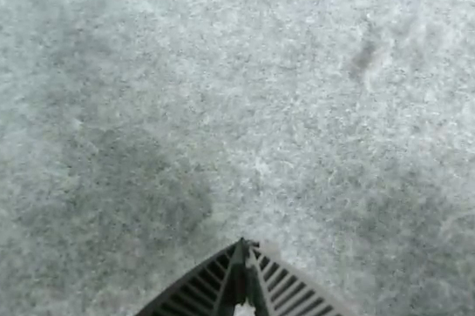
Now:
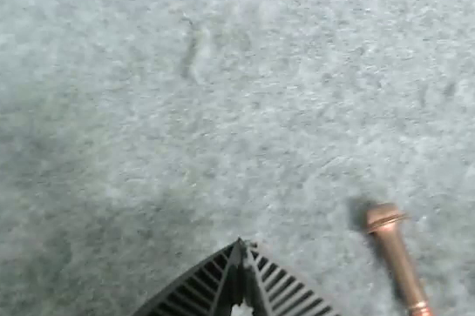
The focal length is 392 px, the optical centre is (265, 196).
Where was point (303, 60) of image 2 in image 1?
[470, 99]
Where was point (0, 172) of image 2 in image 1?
[164, 112]
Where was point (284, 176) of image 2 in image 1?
[424, 208]
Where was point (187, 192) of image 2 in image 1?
[329, 191]
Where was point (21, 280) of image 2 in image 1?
[161, 220]
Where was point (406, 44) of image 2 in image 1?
out of view
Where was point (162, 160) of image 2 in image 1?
[313, 152]
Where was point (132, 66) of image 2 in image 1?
[305, 50]
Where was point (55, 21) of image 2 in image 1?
out of view
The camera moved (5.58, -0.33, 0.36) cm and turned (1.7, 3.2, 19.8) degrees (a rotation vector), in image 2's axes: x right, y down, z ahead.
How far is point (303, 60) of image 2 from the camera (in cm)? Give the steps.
Same point in image 1: (470, 99)
Lens distortion: small
Corrected for the turn = (470, 99) rotated by (-1.7, -3.2, -19.8) degrees = (401, 55)
Disparity in x = 401 − 303 = 98 px
Pixels from centre = 401 − 265 = 136 px
Depth = (focal length × move right − pixels from centre × move ahead) ÷ disparity = (392 × 5.58 − 136 × 0.36) ÷ 98 = (2187.36 − 48.96) ÷ 98 = 2138.4 ÷ 98 = 21.8 cm
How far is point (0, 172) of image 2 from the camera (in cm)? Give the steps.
Same point in image 1: (164, 112)
Lens distortion: small
Corrected for the turn = (164, 112) rotated by (-1.7, -3.2, -19.8) degrees = (120, 166)
Disparity in x = 120 − 0 = 120 px
Pixels from centre = 120 − 265 = -145 px
Depth = (focal length × move right − pixels from centre × move ahead) ÷ disparity = (392 × 5.58 − (-145) × 0.36) ÷ 120 = (2187.36 − (-52.2)) ÷ 120 = 2239.56 ÷ 120 = 18.7 cm
